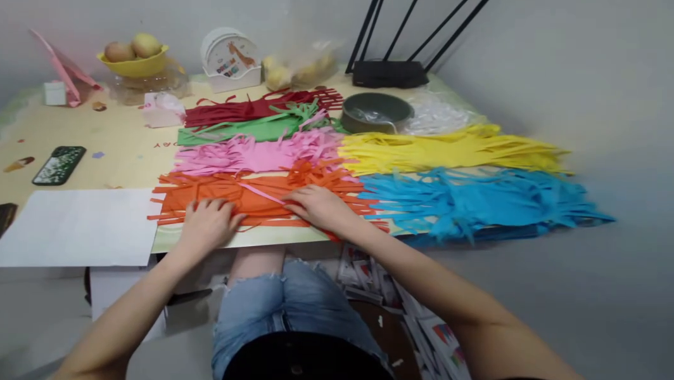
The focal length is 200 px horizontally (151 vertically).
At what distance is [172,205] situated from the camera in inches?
12.85

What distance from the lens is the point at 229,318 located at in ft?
1.213

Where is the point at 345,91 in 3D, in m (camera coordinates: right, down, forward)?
(0.021, -0.405, 0.705)

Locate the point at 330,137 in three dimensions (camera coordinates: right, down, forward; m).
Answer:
(-0.016, -0.172, 0.536)

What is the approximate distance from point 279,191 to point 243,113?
1.101 ft

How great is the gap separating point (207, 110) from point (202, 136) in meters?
0.145

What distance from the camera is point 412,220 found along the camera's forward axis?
475 millimetres

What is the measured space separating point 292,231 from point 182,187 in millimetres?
266

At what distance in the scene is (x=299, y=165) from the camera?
1.455ft

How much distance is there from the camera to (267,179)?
1.371ft

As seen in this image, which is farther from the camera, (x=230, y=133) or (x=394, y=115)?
(x=394, y=115)

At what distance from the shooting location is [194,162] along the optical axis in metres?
0.393

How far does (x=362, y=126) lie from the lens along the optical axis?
58.8 cm

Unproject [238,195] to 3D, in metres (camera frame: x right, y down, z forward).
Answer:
(-0.191, 0.014, 0.380)

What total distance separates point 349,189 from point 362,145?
157 mm

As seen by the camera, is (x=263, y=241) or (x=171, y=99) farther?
(x=171, y=99)

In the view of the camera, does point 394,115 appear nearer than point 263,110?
No

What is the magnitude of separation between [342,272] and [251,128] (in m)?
1.037

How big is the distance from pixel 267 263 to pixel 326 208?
27.1cm

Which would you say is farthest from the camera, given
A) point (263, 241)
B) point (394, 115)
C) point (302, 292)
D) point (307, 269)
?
point (394, 115)

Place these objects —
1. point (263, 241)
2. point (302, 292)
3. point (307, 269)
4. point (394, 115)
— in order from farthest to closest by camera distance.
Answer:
1. point (394, 115)
2. point (307, 269)
3. point (302, 292)
4. point (263, 241)

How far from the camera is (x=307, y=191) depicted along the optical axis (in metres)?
0.365

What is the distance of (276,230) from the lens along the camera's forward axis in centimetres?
37.1
